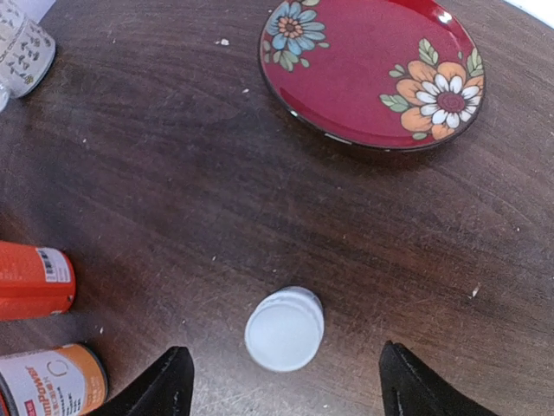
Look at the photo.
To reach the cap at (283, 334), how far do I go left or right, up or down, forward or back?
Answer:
Left: 0.1 centimeters, up: 0.2 centimeters and forward: 1.2 centimeters
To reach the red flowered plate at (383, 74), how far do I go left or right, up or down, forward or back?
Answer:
Right: 6.7 centimeters, up: 9.7 centimeters and forward: 13.5 centimeters
